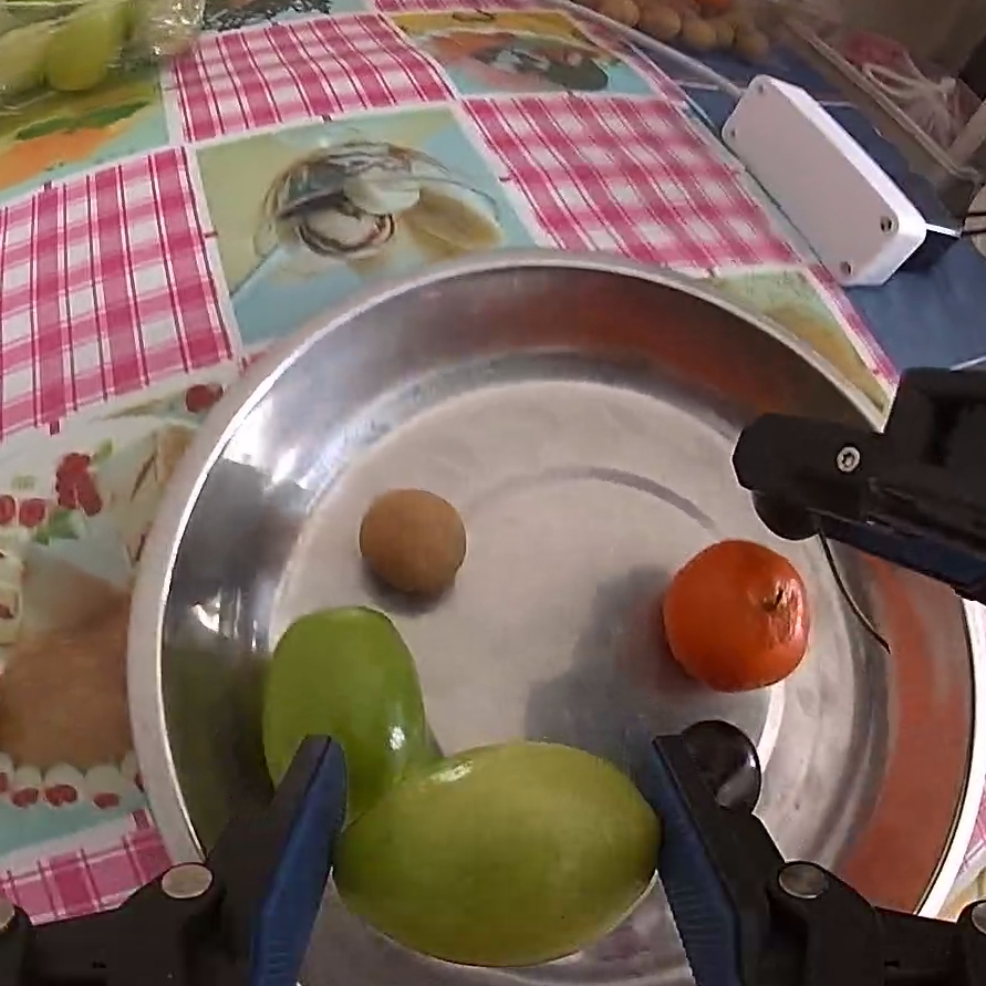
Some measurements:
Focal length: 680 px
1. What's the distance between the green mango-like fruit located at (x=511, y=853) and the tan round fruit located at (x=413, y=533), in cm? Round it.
9 cm
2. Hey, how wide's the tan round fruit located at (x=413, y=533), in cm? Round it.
3 cm
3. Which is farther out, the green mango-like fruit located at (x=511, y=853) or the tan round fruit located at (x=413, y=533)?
the tan round fruit
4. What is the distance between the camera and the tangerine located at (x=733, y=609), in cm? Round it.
16 cm
